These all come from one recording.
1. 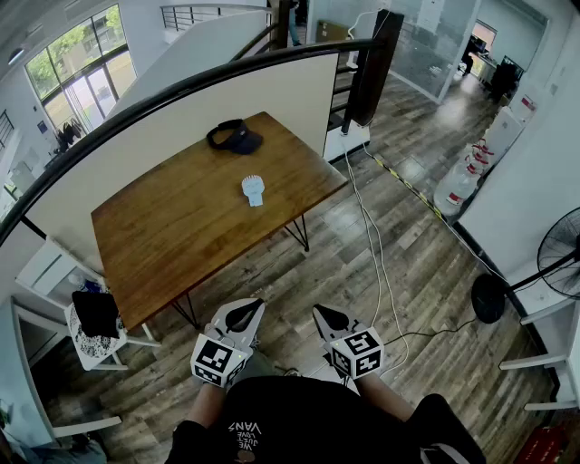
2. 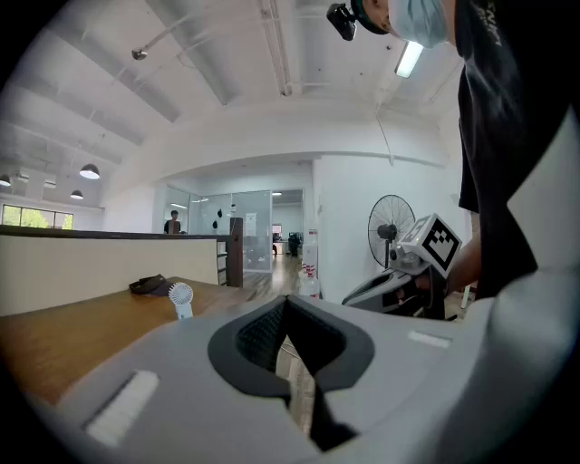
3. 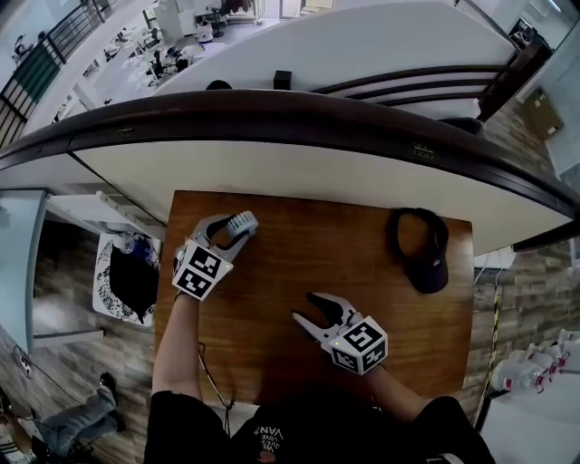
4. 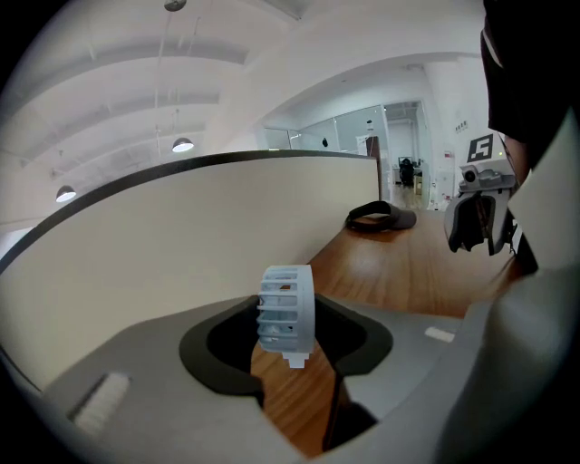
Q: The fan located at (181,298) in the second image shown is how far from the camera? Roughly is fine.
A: ~1 foot.
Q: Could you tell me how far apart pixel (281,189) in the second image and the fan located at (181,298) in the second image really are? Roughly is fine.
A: ~12 feet.
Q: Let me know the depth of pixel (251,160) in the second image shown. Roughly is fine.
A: ~7 feet.
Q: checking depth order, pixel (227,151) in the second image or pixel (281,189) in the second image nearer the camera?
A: Pixel (227,151) in the second image.
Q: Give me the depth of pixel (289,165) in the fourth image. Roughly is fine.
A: ~1 foot.
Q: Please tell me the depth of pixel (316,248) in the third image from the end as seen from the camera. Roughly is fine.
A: ~9 feet.
